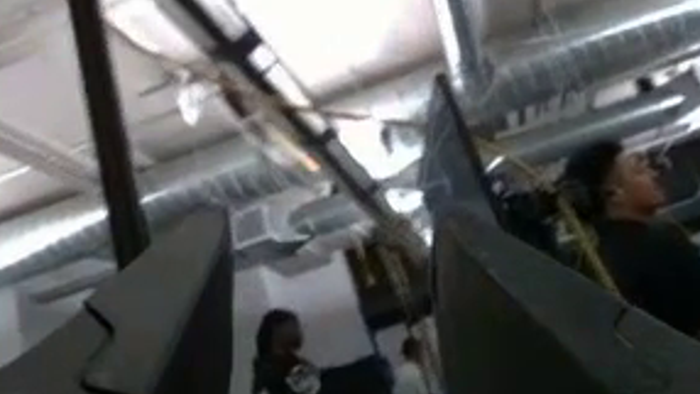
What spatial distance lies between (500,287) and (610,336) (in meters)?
0.013

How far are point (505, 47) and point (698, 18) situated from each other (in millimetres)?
794

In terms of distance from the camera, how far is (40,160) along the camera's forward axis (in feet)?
9.442

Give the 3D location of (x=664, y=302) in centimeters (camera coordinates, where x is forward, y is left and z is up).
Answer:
(177.2, -64.1, -21.1)

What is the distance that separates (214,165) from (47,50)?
911 millimetres

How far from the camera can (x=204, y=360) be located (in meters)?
0.081

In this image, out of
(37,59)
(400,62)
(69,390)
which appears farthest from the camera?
(400,62)

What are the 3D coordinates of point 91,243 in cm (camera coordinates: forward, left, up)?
(324.8, 107.9, -19.6)

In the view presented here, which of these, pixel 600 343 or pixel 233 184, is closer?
pixel 600 343

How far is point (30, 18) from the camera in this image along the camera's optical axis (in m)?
2.242

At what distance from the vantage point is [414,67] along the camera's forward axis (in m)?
3.304

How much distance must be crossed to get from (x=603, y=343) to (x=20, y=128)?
296.2cm

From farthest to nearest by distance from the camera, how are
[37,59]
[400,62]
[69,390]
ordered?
1. [400,62]
2. [37,59]
3. [69,390]

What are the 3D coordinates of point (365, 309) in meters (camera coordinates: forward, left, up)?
(3.921, -0.059, -0.528)

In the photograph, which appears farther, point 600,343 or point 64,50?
point 64,50

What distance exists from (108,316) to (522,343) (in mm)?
39

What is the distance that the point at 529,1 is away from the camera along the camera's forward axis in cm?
307.8

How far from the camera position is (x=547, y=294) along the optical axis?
81mm

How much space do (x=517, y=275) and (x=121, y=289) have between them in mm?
40

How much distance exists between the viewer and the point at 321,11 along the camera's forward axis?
2686 millimetres

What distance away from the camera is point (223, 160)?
317.8 cm

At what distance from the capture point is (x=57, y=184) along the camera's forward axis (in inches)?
125.71
